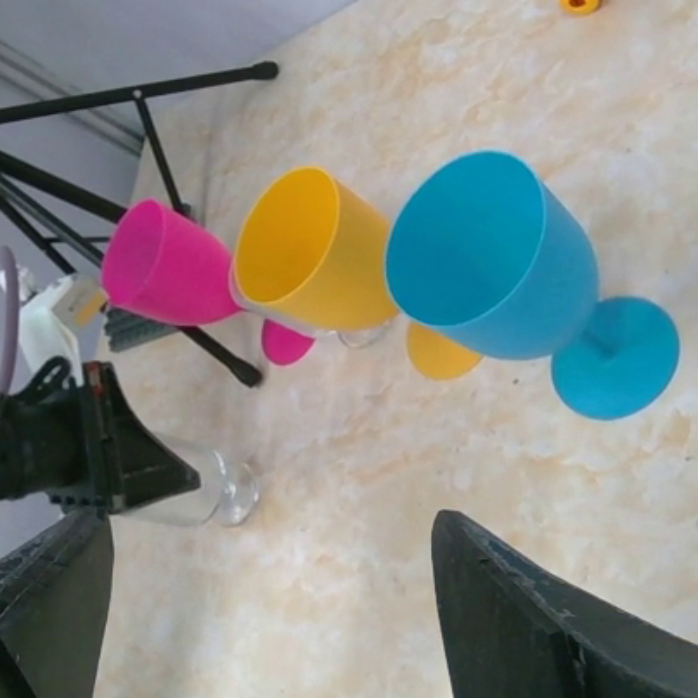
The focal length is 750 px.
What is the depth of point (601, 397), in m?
0.43
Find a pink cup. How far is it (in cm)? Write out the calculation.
Pixel: (165, 260)
Edges: (158, 320), (194, 224)
Apparent size = sqrt((194 - 158)^2 + (320 - 224)^2) = 103 px
Real size ≈ 7.4 cm
Depth = focal length * real size / apparent size = 750 * 7.4 / 103 = 53.9 cm
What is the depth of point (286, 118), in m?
0.74
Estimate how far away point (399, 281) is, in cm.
35.2
